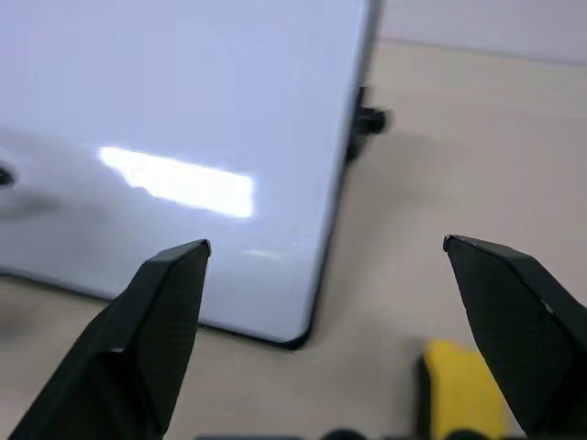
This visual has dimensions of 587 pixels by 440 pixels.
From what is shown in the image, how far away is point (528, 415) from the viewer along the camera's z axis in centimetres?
6.9

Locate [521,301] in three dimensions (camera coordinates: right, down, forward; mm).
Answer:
(46, 16, 71)

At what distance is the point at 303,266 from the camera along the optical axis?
183 mm

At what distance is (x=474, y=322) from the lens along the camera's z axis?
0.294 feet

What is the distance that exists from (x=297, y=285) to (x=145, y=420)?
11.8 centimetres

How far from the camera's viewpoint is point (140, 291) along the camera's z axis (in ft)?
0.226

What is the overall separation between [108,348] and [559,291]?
0.082 metres

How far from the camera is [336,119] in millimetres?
189

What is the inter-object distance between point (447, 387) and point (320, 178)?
0.366 feet

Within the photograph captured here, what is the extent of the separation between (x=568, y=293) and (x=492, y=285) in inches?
0.59

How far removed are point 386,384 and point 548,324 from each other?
0.415 ft

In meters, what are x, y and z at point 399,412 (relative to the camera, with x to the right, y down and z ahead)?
(0.051, 0.089, 0.166)

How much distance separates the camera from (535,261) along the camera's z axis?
0.251 ft

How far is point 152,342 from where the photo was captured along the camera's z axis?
0.214 feet

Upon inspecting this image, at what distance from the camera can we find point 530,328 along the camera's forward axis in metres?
0.068

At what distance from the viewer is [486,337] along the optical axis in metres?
0.084

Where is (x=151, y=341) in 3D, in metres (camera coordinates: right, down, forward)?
(-0.025, 0.022, 0.065)
